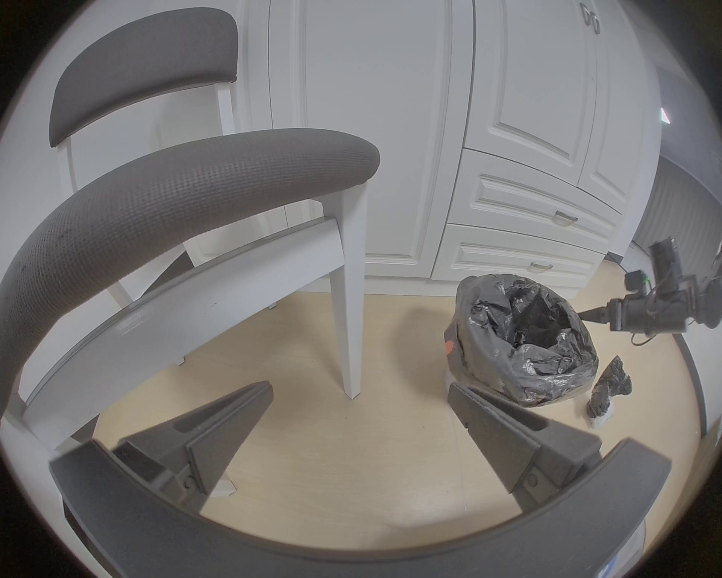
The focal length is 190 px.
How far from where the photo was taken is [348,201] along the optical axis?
12.8cm

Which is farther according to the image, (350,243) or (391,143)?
(391,143)

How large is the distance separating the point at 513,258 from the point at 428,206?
0.339 m

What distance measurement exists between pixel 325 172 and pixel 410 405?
17.48 inches

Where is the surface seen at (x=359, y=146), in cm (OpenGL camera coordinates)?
(-0.1, 7.7, -9.1)

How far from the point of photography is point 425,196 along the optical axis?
41.0cm

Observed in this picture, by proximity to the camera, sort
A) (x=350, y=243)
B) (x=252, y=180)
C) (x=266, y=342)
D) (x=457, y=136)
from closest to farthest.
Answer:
(x=252, y=180)
(x=350, y=243)
(x=457, y=136)
(x=266, y=342)

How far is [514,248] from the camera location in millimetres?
483

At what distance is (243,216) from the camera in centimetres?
6.8

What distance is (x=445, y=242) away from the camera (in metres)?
0.487

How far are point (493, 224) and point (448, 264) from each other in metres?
0.169

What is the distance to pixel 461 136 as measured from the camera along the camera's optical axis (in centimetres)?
31.1

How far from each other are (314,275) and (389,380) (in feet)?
1.222

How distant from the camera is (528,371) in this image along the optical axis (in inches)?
7.46

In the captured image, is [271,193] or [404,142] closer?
[271,193]

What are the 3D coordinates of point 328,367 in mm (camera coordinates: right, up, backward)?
(-79, -187, -445)

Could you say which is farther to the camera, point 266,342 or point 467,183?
point 266,342

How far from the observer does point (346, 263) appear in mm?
161

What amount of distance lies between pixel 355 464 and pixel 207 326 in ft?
1.221

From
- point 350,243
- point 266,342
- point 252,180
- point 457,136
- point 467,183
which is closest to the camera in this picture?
point 252,180

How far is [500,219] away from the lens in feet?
1.406

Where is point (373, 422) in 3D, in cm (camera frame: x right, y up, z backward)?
(2.6, -27.4, -35.2)

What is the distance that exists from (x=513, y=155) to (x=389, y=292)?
50.8 cm
